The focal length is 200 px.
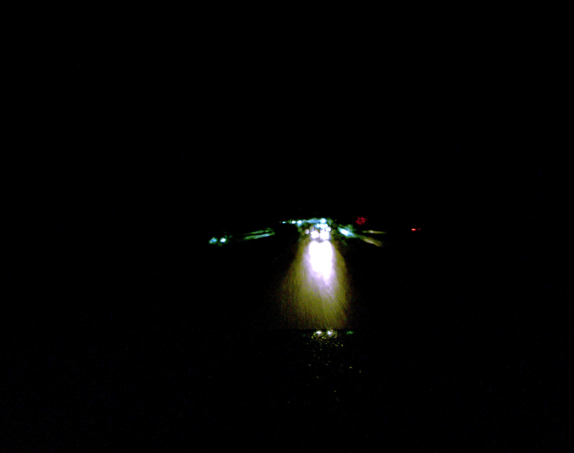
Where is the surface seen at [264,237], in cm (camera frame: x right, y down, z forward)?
(-293, 108, 2459)

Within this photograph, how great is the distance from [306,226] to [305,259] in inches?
1998

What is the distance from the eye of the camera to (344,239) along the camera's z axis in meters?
20.1

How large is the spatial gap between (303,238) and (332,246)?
8087 mm

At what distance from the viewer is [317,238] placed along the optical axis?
2232 centimetres

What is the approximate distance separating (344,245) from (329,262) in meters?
7.36

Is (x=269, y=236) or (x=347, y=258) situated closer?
(x=347, y=258)

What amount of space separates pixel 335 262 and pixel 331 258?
1134 millimetres

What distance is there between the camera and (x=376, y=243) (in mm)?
11209

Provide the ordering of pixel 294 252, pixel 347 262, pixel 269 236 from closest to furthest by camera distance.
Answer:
1. pixel 347 262
2. pixel 294 252
3. pixel 269 236

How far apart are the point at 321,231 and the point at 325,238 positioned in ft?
3.01

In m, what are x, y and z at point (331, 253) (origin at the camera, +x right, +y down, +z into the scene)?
(2.53, 1.42, 11.66)

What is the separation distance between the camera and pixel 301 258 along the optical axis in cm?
1039

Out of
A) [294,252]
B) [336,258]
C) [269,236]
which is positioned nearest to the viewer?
[336,258]

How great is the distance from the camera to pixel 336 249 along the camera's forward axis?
1327 centimetres

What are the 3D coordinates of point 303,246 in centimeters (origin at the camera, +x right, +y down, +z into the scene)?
(121, 138, 1531)

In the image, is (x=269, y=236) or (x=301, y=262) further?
(x=269, y=236)

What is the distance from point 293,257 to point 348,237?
12870mm

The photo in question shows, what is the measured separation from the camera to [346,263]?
348 inches

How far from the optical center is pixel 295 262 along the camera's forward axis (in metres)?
9.51

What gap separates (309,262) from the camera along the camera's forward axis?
29.6 ft

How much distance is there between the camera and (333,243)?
57.4 ft

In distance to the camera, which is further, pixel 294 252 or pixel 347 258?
pixel 294 252
